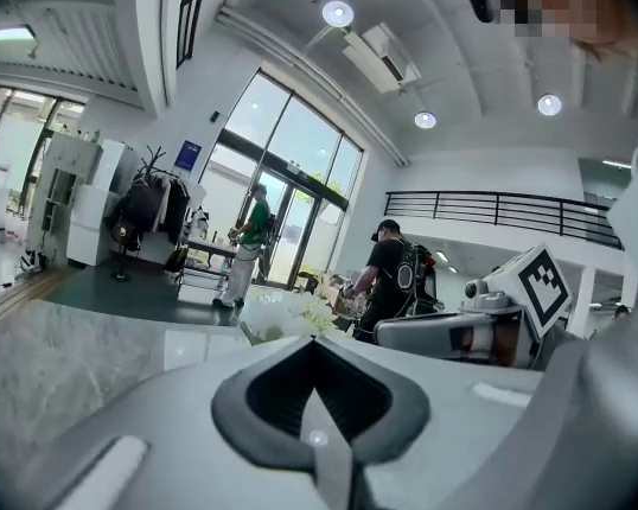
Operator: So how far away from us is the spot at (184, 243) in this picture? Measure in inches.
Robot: 90.0 inches.
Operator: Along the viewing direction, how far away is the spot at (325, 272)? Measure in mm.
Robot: 4530 millimetres.
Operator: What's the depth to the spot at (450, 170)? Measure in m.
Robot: 3.844 metres.
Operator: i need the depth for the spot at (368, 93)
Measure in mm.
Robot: 3719 millimetres.
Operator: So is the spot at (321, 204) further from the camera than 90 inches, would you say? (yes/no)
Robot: Yes.
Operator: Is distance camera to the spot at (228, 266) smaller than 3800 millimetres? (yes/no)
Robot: Yes.
